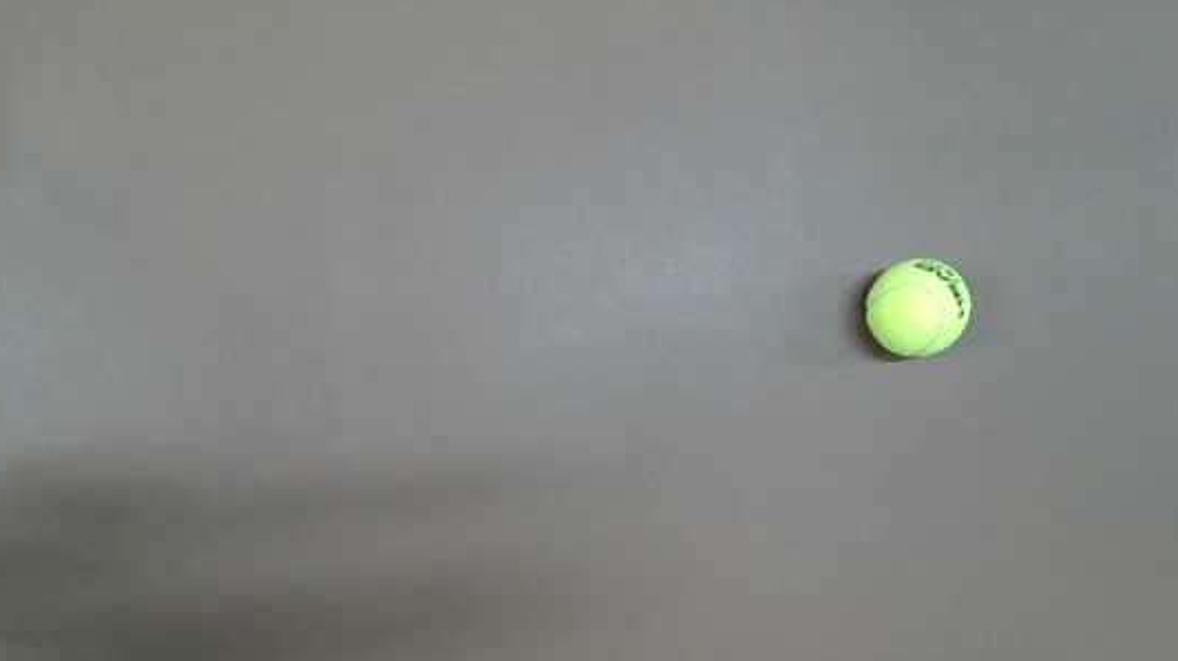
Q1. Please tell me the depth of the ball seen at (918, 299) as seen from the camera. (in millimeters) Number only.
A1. 556

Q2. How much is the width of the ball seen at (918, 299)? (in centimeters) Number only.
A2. 6.5

